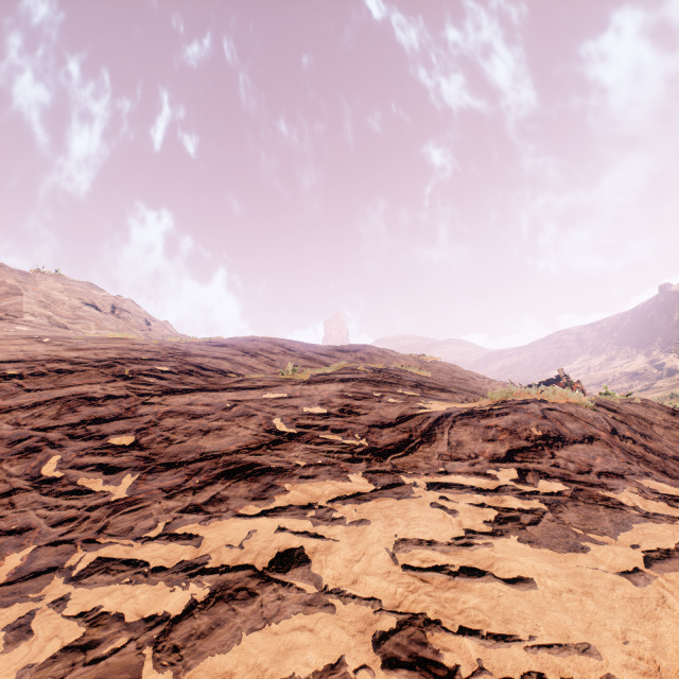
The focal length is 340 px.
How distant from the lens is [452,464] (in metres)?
4.19

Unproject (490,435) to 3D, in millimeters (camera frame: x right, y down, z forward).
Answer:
(2049, 1301, 4602)

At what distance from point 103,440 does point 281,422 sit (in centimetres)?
263

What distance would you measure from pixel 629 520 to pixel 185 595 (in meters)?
3.51

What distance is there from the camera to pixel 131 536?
292cm

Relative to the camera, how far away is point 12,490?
3.89 metres

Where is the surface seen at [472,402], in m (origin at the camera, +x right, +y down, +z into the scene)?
(2.68, 1.27, 6.83)

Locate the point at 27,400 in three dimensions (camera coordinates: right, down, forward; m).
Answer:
(-5.87, 1.15, 6.38)

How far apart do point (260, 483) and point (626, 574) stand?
3151 millimetres

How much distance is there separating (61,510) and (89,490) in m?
0.35

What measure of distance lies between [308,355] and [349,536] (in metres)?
10.9

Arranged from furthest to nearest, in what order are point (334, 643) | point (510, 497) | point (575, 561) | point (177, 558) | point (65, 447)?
1. point (65, 447)
2. point (510, 497)
3. point (177, 558)
4. point (575, 561)
5. point (334, 643)

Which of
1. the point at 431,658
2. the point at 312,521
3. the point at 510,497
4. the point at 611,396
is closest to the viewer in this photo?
the point at 431,658

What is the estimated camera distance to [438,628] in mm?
1739

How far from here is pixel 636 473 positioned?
402cm

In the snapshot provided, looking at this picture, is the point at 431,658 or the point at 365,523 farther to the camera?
the point at 365,523

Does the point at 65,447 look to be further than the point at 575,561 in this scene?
Yes

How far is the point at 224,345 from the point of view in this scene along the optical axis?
40.9 ft

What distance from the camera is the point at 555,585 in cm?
202

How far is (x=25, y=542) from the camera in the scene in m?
2.95

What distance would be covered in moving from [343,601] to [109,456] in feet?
13.5

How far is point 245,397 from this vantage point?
676cm

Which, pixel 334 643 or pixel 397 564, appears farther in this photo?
pixel 397 564
